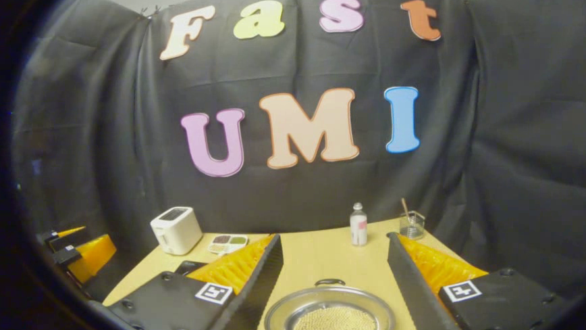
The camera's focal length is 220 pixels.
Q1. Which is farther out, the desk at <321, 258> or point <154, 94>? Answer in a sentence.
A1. Depth comparison of the desk at <321, 258> and point <154, 94>: the farther is point <154, 94>.

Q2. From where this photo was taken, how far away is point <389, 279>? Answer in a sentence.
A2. Measured from the camera, point <389, 279> is 51.8 cm away.

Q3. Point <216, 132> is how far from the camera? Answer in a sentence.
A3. Along the camera's viewing axis, point <216, 132> is 89.0 cm out.

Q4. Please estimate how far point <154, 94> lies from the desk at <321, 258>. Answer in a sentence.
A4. Going straight from point <154, 94> to the desk at <321, 258> covers 109.2 cm.

